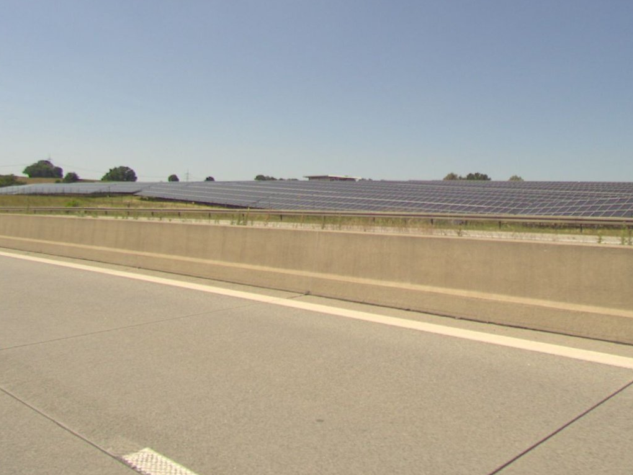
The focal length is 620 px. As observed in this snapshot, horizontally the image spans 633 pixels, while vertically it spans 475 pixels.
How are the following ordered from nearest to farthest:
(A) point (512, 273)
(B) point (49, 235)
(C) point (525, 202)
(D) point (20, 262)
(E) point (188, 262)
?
(A) point (512, 273), (E) point (188, 262), (D) point (20, 262), (B) point (49, 235), (C) point (525, 202)

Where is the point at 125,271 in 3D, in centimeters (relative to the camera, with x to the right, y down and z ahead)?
(-361, 60, 1242)

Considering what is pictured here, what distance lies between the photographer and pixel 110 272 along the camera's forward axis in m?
12.2

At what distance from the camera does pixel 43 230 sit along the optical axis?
16.3 metres

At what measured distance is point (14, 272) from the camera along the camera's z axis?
12.7 meters

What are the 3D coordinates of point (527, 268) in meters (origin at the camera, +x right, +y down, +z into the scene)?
(2.27, 0.33, 6.48)

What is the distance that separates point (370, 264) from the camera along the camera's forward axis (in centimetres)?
813

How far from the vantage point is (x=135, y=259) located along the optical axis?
1270 cm

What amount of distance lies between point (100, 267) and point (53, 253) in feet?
9.60

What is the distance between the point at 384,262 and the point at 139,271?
5.92 m

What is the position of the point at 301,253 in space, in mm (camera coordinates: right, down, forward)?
(-202, 216, 9191)

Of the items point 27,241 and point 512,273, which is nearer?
point 512,273

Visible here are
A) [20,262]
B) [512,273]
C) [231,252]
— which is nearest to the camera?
[512,273]

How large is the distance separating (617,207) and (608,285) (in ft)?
186

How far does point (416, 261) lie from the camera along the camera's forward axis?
7589mm

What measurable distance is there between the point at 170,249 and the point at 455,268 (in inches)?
251

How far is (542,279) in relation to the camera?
636 centimetres

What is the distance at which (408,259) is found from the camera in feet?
25.3

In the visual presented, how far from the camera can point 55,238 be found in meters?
15.8

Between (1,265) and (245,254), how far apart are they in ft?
21.9

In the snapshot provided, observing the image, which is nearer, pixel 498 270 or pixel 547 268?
pixel 547 268

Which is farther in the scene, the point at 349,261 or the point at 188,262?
the point at 188,262

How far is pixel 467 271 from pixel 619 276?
5.64ft
